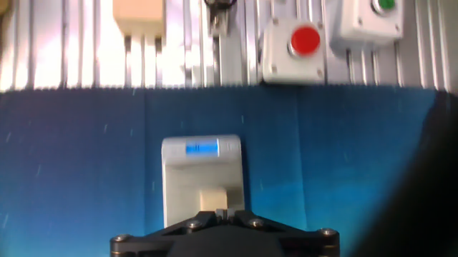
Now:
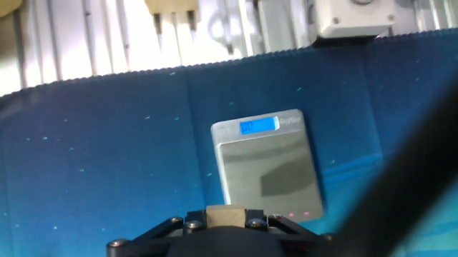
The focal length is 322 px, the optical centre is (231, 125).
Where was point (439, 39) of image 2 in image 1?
[363, 92]
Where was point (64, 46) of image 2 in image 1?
[38, 53]
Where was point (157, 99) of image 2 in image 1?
[117, 111]
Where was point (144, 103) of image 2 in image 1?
[105, 114]
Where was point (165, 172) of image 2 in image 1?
[116, 176]
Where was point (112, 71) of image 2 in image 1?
[80, 82]
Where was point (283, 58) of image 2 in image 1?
[232, 91]
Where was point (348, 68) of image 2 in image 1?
[286, 106]
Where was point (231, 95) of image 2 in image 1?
[183, 116]
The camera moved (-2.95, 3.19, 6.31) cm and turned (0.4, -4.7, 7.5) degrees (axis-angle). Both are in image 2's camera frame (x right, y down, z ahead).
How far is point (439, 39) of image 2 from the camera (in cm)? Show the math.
In image 1: (363, 92)
Lens distortion: small
Corrected for the turn = (363, 92) rotated by (-0.4, 4.7, -7.5) degrees = (389, 74)
Shift in x = 389 - 439 = -50 px
Pixels from centre = 389 - 231 = 158 px
Depth = (focal length * move right - pixels from centre * move ahead) / shift = (322 * (-2.95) - 158 * 6.31) / (-50) = (-949.9 - 996.98) / (-50) = -1946.88 / (-50) = 38.9 cm
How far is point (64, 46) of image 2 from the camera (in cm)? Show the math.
In image 1: (38, 53)
Lens distortion: small
Corrected for the turn = (38, 53) rotated by (-0.4, 4.7, -7.5) degrees = (65, 81)
Shift in y = 81 - 46 = 35 px
Pixels from centre = 81 - 125 = -44 px
Depth = (focal length * move down - pixels from centre * move ahead) / shift = (322 * 3.19 - (-44) * 6.31) / 35 = (1027.18 - (-277.64)) / 35 = 1304.82 / 35 = 37.3 cm
